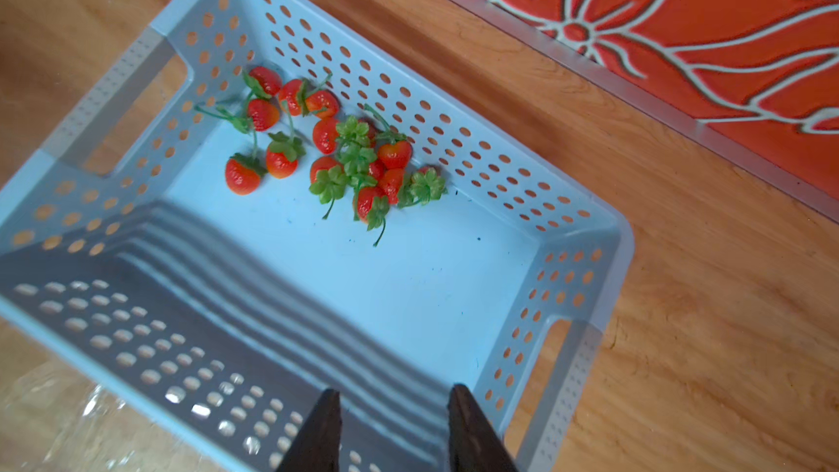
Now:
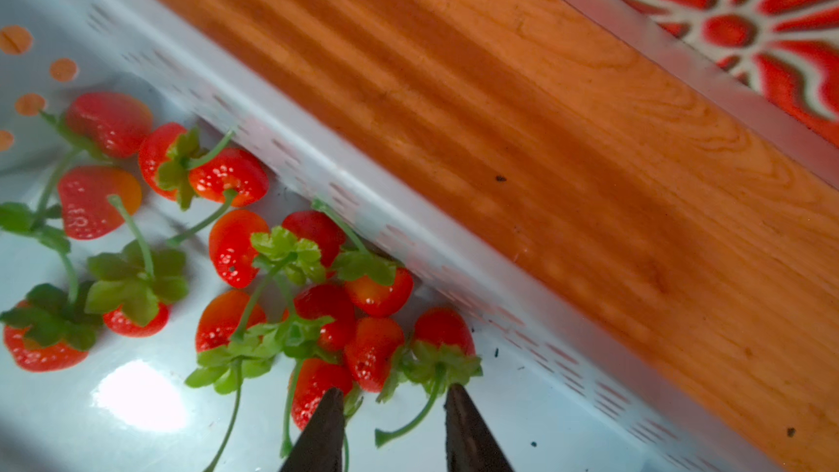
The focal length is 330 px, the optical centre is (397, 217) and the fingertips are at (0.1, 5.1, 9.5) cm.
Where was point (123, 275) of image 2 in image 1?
[281, 140]
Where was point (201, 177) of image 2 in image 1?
[312, 100]
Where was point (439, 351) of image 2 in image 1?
[425, 176]
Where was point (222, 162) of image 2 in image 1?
[320, 94]
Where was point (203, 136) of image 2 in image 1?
[307, 87]
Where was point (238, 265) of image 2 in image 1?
[328, 141]
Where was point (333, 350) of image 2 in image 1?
[374, 178]
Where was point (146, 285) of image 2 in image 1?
[290, 146]
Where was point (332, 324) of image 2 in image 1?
[375, 164]
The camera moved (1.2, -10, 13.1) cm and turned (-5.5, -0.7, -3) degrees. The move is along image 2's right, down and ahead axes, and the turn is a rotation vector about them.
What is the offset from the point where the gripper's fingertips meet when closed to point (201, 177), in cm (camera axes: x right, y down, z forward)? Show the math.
In image 1: (312, 100)
Lens distortion: small
Without the rotation = (312, 100) rotated by (5.5, 0.7, 3) degrees = (320, 59)
Shift in x = 320 - 201 = 119 px
Pixels from centre = 320 - 397 = -77 px
Depth = (focal length * move right - pixels from centre * move ahead) / shift = (330 * 1.2 - (-77) * 13.1) / 119 = (396 - (-1008.7)) / 119 = 1404.7 / 119 = 11.8 cm
Right of the camera = (x - centre x) * depth / focal length = (201 - 397) * 11.8 / 330 = -7.0 cm
Down from the camera = (y - centre y) * depth / focal length = (177 - 217) * 11.8 / 330 = -1.4 cm
From the fingertips = (right, down, depth) - fingertips = (-7.0, -1.4, 11.8) - (0.1, 5.1, 9.5) = (-7.1, -6.5, 2.3) cm
Between the fingers? no
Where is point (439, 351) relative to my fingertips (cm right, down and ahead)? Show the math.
In image 1: (425, 176)
Lens distortion: small
Without the rotation = (425, 176) rotated by (5.5, 0.7, 3) degrees = (433, 145)
Shift in y = 145 - 351 = -206 px
Pixels from centre = 145 - 217 = -72 px
Depth = (focal length * move down - pixels from centre * move ahead) / shift = (330 * (-10) - (-72) * 13.1) / (-206) = (-3300 - (-943.2)) / (-206) = -2356.8 / (-206) = 11.4 cm
Right of the camera ≈ 1.5 cm
Down from the camera ≈ 4.3 cm
From the fingertips = (right, down, depth) - fingertips = (1.5, 4.3, 11.4) - (0.1, 5.1, 9.5) = (1.4, -0.8, 1.9) cm
Between the fingers? no
